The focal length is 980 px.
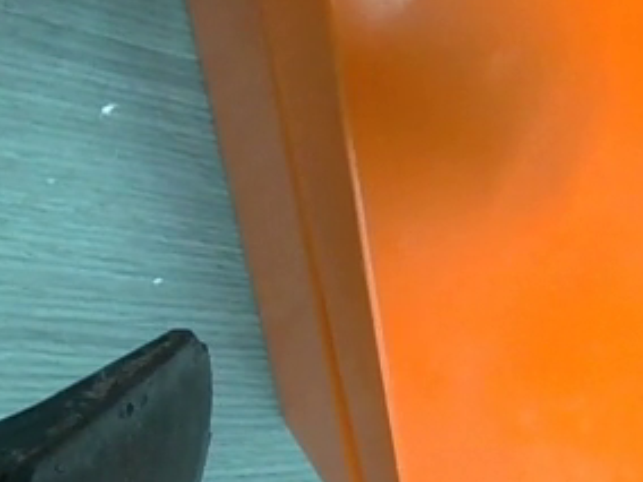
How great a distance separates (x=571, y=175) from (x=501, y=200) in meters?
0.015

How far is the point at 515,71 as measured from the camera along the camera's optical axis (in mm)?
147

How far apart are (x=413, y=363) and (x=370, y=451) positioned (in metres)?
0.032

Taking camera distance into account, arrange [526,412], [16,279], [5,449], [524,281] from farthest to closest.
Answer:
[16,279]
[526,412]
[524,281]
[5,449]

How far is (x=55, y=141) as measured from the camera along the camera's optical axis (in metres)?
0.206

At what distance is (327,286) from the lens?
178 mm

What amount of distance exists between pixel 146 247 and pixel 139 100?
0.036 metres

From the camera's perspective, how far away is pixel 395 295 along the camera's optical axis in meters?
0.161

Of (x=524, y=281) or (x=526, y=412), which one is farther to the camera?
(x=526, y=412)

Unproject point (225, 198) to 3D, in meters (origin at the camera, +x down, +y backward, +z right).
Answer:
(-0.010, -0.231, -0.021)

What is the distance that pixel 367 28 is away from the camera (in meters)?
0.132

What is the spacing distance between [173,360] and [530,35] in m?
0.070

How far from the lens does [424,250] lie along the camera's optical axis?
0.159 meters

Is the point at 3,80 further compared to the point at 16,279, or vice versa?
the point at 16,279

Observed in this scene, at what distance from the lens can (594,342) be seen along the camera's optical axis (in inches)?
7.56

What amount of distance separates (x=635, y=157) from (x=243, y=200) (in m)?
0.087

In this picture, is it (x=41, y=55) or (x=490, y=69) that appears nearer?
(x=490, y=69)

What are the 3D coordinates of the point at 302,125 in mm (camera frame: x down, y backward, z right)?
(-18, -154, -2)

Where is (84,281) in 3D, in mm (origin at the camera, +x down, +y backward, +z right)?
(9, -227, -51)

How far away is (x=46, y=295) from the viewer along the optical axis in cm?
22.5

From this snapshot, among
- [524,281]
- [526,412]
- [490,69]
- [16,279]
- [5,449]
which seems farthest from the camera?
[16,279]

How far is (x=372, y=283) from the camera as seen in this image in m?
0.158

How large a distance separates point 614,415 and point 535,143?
8.1 cm
